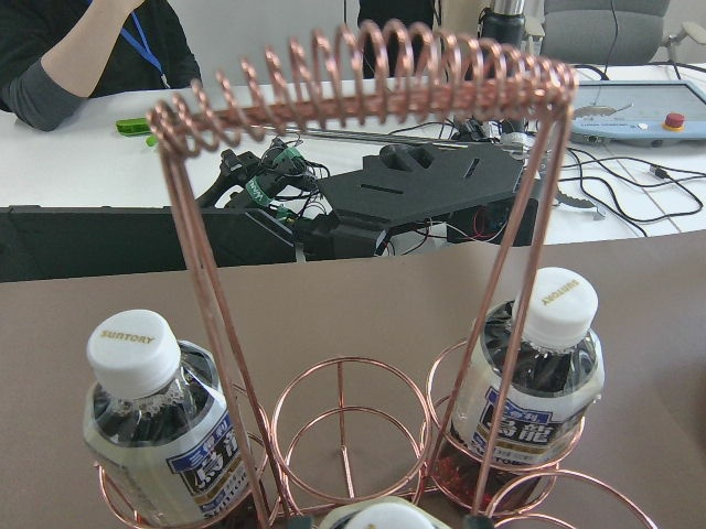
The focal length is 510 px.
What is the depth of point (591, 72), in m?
1.106
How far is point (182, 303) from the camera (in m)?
0.493
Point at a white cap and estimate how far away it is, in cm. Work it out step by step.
Pixel: (134, 347)
Opposite edges: (114, 316), (153, 392)
Apparent size = sqrt((153 - 114)**2 + (392 - 316)**2) = 85 px
True size ~ 3.3 cm
Distance = focal length * true size / apparent size = 510 * 3.3 / 85 = 19.8 cm
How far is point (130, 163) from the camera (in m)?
0.860
